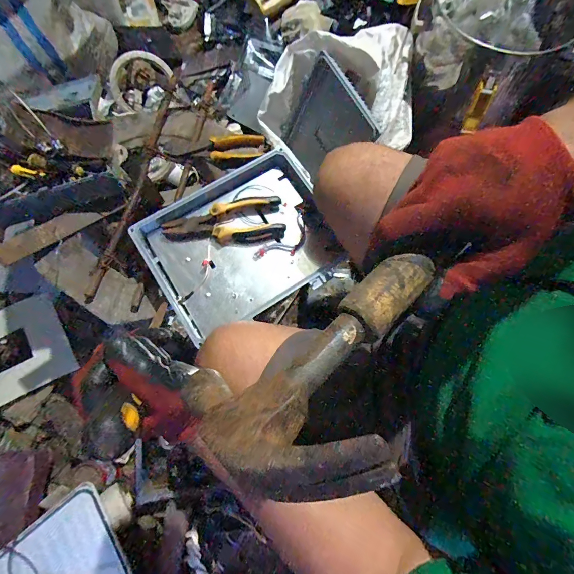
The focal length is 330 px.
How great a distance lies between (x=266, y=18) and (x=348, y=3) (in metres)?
0.244

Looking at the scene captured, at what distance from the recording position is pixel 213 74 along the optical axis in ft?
3.394

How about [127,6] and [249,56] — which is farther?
[127,6]

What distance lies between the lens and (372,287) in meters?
0.203

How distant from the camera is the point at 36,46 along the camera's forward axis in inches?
29.97

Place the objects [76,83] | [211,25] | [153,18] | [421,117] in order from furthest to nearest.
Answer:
[153,18] > [211,25] > [421,117] > [76,83]

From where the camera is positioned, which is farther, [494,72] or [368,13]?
[368,13]

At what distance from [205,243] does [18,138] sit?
1.131 ft

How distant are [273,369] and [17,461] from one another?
750mm

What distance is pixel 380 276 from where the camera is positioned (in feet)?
0.683

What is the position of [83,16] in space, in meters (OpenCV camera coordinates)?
(-0.521, -0.691, 0.848)

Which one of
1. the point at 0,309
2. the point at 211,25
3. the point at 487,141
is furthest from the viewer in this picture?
the point at 211,25

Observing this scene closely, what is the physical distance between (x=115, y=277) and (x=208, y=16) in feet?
3.268

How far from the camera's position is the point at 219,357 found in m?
0.374

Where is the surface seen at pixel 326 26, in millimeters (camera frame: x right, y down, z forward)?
(115, -750, 954)

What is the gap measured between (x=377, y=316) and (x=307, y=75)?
70.3cm

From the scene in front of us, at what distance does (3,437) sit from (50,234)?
53.8 cm

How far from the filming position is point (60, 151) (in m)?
0.509

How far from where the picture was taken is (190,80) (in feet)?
3.495

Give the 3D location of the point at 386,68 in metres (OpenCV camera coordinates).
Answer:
(0.195, -0.428, 0.651)

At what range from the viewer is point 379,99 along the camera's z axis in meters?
0.673

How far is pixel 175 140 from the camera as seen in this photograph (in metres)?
0.609

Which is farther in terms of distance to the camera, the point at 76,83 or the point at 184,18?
the point at 184,18
